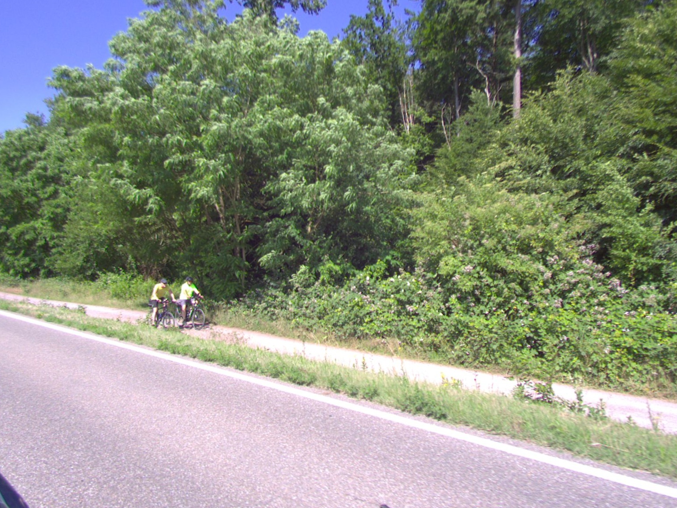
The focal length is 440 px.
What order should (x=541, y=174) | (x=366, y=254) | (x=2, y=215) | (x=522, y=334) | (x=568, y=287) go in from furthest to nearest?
(x=2, y=215) > (x=366, y=254) > (x=541, y=174) > (x=568, y=287) > (x=522, y=334)

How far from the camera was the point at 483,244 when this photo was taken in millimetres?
12626

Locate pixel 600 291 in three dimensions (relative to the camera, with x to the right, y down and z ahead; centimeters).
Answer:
(682, 93, 1153)

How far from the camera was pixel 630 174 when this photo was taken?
12806 millimetres

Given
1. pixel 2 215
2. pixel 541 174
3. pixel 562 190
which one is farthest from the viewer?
pixel 2 215

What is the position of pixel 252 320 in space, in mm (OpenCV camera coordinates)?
(-2982, 2265, 15382)

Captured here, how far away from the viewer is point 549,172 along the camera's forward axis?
1520 centimetres

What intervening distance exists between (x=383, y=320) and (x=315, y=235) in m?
5.10

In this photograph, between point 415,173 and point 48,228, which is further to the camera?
point 48,228

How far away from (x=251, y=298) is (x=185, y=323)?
3283 mm

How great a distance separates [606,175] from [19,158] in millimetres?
39511

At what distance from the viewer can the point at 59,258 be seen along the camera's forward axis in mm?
34289

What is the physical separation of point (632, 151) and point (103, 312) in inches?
869

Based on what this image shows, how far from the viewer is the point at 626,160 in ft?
42.4

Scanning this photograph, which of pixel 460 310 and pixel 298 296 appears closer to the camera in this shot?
pixel 460 310

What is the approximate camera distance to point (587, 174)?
45.3 ft

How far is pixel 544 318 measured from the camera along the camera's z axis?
10.4m

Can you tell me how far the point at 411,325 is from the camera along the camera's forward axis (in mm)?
11867

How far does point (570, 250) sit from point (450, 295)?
3.32 metres

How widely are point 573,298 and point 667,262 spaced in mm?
2290

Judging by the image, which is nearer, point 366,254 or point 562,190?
point 562,190

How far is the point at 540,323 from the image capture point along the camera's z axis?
10.2m

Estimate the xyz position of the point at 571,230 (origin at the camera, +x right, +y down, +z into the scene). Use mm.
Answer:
(6260, -610, 11880)
